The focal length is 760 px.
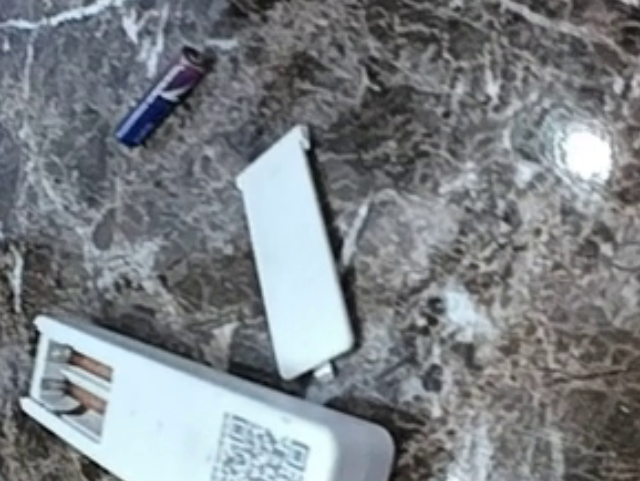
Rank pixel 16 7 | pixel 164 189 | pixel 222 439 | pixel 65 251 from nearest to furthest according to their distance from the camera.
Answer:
pixel 222 439 → pixel 164 189 → pixel 65 251 → pixel 16 7

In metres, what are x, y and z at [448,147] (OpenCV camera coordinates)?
(0.028, -0.020, 0.164)

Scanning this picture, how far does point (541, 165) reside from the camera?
14.7cm

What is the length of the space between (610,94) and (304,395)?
9.8 centimetres

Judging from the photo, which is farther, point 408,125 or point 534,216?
point 408,125

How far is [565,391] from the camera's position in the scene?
0.440 ft

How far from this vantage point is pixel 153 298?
236 millimetres

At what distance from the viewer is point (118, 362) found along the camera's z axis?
20.4 centimetres

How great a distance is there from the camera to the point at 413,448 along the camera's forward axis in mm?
156

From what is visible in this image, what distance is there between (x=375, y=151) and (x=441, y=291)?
1.56 inches

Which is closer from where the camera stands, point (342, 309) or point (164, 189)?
point (342, 309)

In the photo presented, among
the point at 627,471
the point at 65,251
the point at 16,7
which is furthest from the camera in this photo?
the point at 16,7

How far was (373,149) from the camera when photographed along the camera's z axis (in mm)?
180

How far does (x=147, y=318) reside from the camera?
236mm

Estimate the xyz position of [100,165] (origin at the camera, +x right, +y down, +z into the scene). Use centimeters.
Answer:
(-8.3, -2.9, 27.9)

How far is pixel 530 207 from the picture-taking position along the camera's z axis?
0.483ft

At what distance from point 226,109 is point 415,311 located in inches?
3.77

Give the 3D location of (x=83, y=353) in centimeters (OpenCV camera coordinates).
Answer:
(-7.3, 3.5, 22.6)

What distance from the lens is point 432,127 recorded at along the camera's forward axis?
0.168 m

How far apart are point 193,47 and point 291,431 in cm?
13.6

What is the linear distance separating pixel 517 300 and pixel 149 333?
130 millimetres

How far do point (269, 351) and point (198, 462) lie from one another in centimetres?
3.5
